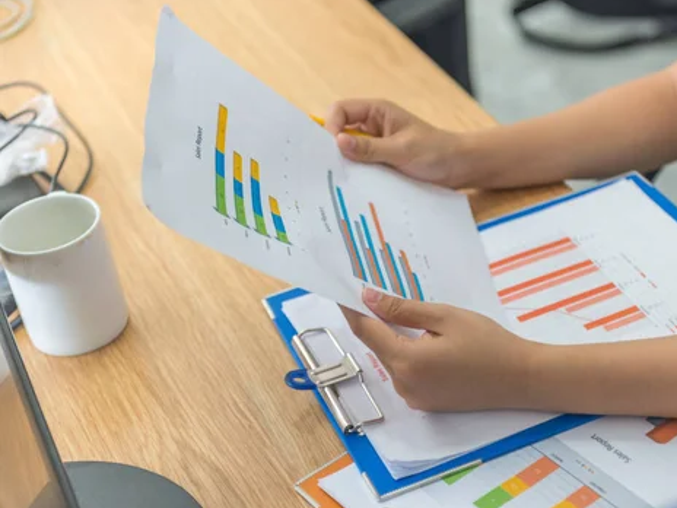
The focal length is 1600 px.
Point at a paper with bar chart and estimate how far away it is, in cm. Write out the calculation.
Location: (295, 191)
Opposite edges: (149, 104), (502, 314)
Size in the image = √((502 - 149)² + (314 - 104)²) = 411 px
Physical size ≈ 28.2 cm
Distance from the camera = focal length · physical size / size in the image = 1600 · 28.2 / 411 = 109.8 cm
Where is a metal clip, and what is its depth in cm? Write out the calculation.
Location: (334, 378)
Opposite edges: (304, 332), (362, 432)
Size in the image = √((362 - 304)² + (432 - 332)²) = 116 px
Physical size ≈ 8.1 cm
Distance from the camera = focal length · physical size / size in the image = 1600 · 8.1 / 116 = 111.7 cm
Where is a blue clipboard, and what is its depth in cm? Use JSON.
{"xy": [531, 432], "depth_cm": 108.1}
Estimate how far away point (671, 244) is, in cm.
123.1
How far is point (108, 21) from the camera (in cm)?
152.4
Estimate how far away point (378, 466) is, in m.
1.054
